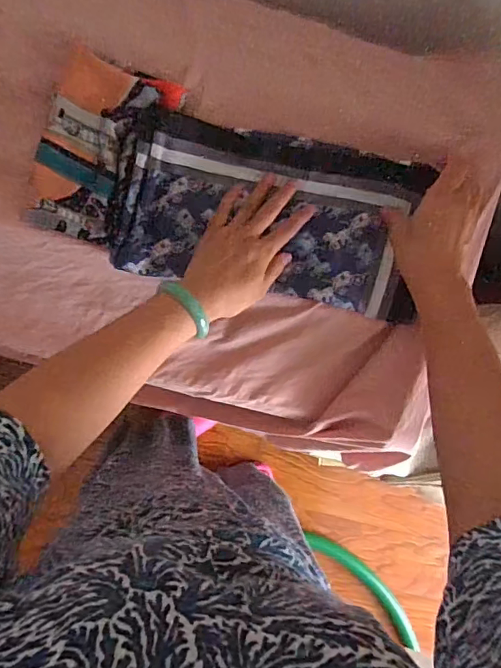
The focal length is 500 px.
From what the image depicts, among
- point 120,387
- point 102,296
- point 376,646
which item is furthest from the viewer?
point 102,296

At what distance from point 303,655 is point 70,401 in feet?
0.866

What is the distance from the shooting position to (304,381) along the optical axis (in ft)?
2.001

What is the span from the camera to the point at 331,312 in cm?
58.3

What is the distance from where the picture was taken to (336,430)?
0.614 metres

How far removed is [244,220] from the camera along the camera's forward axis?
54.1 centimetres

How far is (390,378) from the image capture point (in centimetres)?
57.4

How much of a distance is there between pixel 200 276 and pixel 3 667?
37.0 centimetres

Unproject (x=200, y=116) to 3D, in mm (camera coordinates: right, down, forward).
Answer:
(-52, -228, 526)

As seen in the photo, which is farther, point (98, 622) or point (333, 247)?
point (333, 247)

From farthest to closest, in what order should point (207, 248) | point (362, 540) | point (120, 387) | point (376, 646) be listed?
1. point (362, 540)
2. point (207, 248)
3. point (120, 387)
4. point (376, 646)

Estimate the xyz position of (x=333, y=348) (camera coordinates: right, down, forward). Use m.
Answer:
(0.098, 0.017, 0.594)

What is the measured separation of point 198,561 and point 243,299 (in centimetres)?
26.9

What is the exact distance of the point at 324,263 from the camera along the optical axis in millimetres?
571

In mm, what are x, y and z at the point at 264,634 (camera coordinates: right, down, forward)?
(7, 154, 256)

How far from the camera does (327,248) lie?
22.33 inches

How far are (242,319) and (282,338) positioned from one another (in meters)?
0.053

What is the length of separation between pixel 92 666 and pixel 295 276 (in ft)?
1.406

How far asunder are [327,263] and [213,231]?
0.445 feet

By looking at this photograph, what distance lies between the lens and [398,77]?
1.822 feet

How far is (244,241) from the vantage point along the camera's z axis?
1.750 ft

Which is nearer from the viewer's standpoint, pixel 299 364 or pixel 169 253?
pixel 169 253
